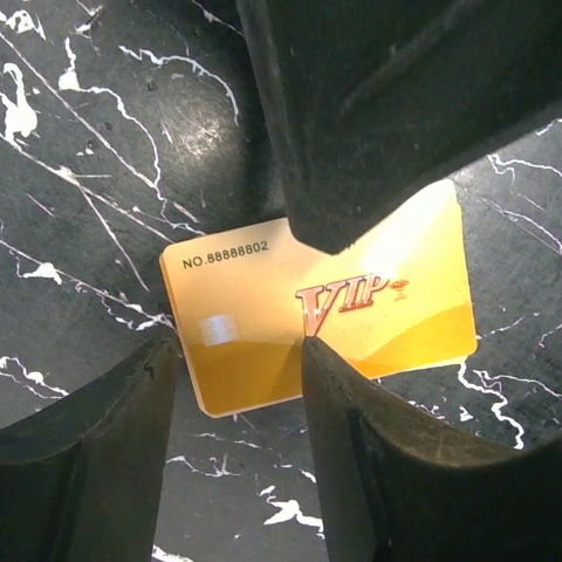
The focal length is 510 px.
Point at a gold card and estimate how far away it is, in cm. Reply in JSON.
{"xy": [261, 292], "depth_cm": 14.8}
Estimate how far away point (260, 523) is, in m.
0.179
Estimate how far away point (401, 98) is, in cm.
8.1
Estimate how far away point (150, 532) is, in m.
0.112
